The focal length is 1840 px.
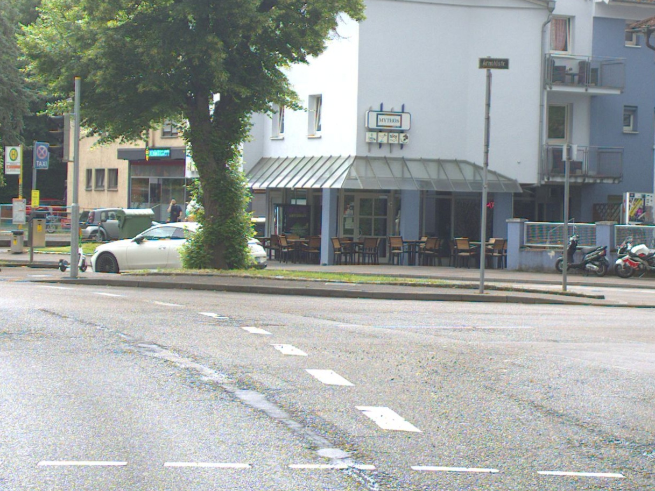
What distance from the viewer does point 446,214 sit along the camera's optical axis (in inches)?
2586

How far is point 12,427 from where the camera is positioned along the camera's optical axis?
12153 mm

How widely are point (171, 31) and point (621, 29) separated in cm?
2646

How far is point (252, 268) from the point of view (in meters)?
39.0

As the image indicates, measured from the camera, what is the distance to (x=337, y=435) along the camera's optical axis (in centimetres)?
1194

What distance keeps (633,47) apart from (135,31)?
26603 mm

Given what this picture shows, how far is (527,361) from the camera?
1882 centimetres

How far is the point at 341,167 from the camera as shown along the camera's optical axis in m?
57.7

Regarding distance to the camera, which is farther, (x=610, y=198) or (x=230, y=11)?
(x=610, y=198)

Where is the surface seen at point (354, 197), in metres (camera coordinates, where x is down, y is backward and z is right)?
(-1.60, -61.51, 0.90)

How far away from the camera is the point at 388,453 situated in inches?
442

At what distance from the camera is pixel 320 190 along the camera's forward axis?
63.9 m

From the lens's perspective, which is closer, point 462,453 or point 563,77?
point 462,453

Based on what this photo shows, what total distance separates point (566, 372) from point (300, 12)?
20661 mm

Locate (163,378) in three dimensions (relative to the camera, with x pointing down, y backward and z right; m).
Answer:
(1.13, -15.70, -1.40)

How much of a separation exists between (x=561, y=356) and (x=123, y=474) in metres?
10.4

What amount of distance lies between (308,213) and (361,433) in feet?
168

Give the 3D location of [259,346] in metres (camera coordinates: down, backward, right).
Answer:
(1.06, -19.63, -0.73)

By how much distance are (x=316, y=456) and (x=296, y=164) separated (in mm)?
49701

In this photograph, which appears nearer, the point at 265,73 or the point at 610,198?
the point at 265,73

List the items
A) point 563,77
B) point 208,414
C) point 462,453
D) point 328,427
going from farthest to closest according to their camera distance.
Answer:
1. point 563,77
2. point 208,414
3. point 328,427
4. point 462,453

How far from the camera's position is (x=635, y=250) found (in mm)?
48551

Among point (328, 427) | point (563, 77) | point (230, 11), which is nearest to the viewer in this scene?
point (328, 427)
